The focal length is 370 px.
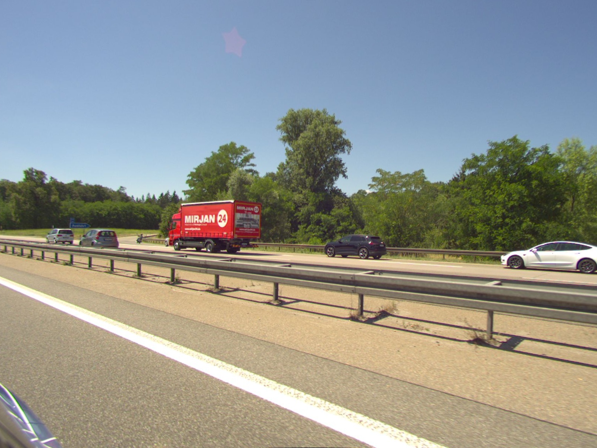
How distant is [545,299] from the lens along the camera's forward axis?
156 inches

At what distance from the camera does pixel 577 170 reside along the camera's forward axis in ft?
77.8

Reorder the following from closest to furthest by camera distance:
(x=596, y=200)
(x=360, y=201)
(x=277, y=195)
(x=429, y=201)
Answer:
(x=596, y=200)
(x=429, y=201)
(x=360, y=201)
(x=277, y=195)

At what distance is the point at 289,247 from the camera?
34079 millimetres

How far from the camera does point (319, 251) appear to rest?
35596mm

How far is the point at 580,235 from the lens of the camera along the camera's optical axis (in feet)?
72.4

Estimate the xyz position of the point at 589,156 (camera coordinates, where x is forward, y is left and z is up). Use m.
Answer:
(24.19, -19.53, 4.37)

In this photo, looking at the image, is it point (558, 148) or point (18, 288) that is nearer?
point (18, 288)

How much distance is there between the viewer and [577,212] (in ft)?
77.1

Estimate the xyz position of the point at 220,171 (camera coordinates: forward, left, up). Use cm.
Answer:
(6655, 1384, 894)

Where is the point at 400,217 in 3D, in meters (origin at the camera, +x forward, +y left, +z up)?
(32.40, -8.93, 0.56)

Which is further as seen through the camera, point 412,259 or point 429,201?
point 429,201

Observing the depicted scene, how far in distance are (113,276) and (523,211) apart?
24.8 m

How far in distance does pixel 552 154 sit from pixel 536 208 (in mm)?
3734

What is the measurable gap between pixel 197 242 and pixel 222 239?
2.50m

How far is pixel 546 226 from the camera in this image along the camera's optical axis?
77.2 ft

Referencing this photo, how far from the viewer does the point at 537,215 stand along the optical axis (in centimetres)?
2409

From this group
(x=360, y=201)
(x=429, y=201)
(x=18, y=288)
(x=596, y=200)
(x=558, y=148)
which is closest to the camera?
(x=18, y=288)

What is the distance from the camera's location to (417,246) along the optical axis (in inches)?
1210

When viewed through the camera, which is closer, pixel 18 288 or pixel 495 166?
pixel 18 288

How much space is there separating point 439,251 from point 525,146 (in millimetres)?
9251

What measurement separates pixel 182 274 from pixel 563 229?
74.9 ft

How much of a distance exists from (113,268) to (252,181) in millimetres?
33797
